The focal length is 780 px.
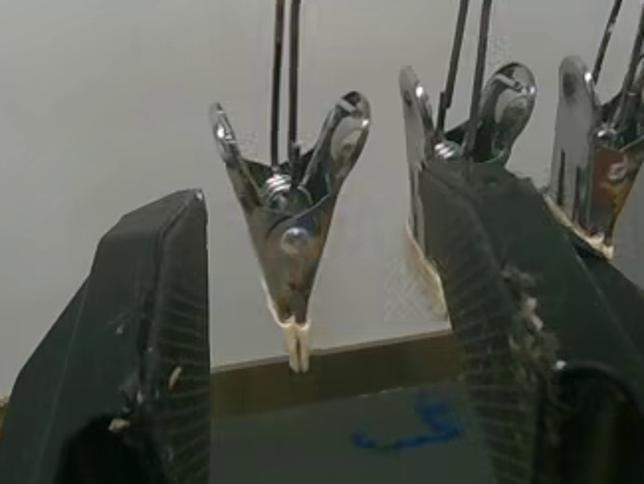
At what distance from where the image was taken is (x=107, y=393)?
6.9 cm

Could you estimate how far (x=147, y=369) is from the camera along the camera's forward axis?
71 mm

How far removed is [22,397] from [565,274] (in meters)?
0.051

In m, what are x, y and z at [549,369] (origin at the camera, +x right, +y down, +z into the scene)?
(0.020, 0.011, 0.070)

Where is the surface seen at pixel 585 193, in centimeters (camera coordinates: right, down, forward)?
(10.1, -2.0, 30.7)

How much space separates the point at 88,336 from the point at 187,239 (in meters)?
0.022

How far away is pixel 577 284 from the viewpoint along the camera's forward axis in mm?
75

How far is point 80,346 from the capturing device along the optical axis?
0.073 meters

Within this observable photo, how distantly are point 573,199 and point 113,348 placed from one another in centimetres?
27.2

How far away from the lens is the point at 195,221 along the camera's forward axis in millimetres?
100

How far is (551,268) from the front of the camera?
0.252 ft

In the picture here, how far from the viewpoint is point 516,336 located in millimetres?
74

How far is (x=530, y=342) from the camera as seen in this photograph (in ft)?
0.238

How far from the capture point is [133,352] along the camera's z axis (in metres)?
0.072

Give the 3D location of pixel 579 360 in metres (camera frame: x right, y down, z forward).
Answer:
(0.022, 0.010, 0.070)
